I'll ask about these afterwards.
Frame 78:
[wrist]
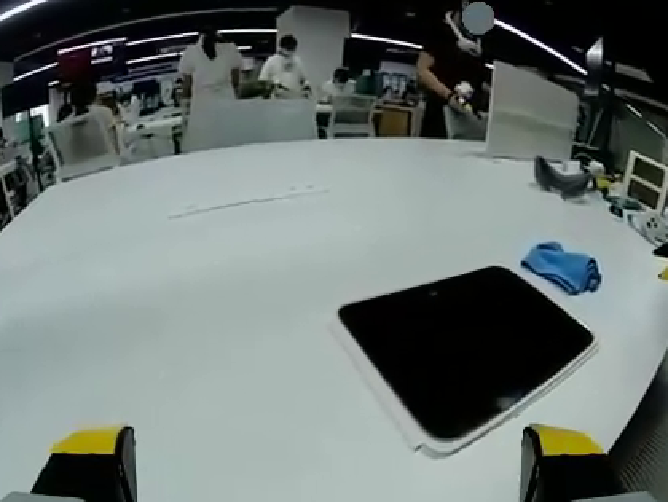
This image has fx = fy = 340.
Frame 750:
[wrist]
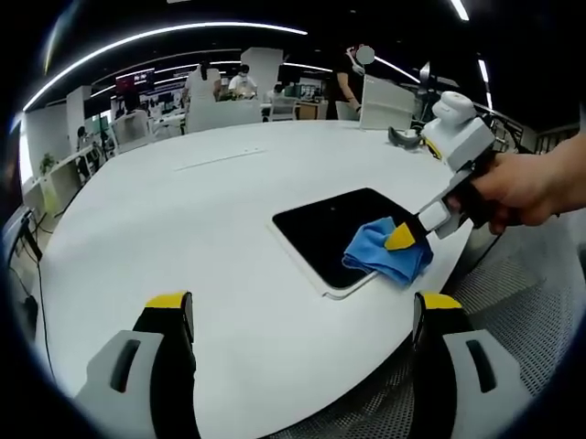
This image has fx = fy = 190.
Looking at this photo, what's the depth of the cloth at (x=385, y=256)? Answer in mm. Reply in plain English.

224 mm from the camera.

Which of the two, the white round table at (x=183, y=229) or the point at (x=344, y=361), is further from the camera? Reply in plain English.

The white round table at (x=183, y=229) is farther.

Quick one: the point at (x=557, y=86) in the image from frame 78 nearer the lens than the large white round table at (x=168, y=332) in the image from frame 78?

no

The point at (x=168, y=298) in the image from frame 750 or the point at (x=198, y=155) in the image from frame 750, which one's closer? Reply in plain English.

The point at (x=168, y=298) in the image from frame 750.

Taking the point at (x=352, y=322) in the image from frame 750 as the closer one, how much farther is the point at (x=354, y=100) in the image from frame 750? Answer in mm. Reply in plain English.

The gap is 1151 mm.

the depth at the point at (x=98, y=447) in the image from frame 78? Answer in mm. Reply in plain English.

It's about 68 mm away.

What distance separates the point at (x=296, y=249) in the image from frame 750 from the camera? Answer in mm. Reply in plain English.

Looks like 260 mm.

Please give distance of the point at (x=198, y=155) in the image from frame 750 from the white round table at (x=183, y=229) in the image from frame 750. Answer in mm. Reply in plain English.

Somewhere around 456 mm.

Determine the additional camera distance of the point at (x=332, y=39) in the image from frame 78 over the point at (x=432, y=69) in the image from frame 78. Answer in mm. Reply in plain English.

Looks like 3346 mm.

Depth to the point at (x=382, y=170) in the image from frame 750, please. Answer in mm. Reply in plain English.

525 mm, roughly.

